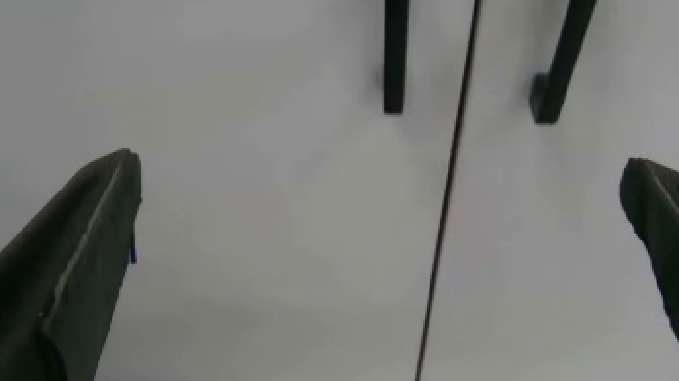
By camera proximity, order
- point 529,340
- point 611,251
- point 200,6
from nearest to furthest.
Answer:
point 200,6, point 611,251, point 529,340

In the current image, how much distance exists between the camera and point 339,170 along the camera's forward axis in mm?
397

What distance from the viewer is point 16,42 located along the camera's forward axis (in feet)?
1.08

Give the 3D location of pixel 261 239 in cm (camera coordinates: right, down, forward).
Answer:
(-5.6, 3.6, 46.1)

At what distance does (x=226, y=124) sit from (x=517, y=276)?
0.23m

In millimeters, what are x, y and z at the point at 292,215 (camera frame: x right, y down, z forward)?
(-32, 18, 436)

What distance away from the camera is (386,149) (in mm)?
377

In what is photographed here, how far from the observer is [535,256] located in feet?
1.42

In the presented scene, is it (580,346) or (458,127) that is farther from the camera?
(580,346)

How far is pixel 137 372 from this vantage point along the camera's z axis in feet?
2.13

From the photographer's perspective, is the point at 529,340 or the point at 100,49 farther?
the point at 529,340

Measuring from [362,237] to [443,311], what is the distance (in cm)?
10.5

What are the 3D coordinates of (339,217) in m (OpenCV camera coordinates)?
(0.000, 0.019, 0.432)

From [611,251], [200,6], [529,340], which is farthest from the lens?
[529,340]

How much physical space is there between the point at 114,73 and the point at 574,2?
236 millimetres

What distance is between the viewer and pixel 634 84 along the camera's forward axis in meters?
0.32

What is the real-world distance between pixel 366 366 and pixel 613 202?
0.29m

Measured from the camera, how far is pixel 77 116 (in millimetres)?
373

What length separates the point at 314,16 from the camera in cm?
31.6

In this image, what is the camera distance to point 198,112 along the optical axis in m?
0.37

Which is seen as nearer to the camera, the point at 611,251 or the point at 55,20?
the point at 55,20

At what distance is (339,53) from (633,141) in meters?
0.17

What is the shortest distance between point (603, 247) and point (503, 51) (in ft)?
0.58
